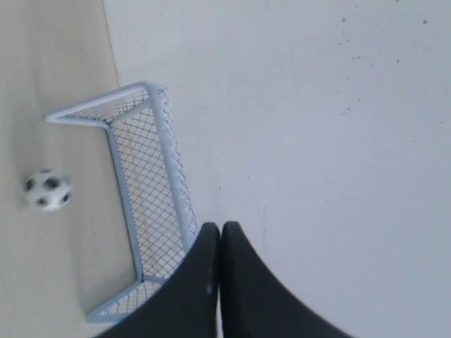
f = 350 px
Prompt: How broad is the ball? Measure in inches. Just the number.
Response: 1.6

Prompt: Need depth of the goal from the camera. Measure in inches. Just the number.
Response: 14.6

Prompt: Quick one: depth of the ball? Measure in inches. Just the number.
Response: 12.3

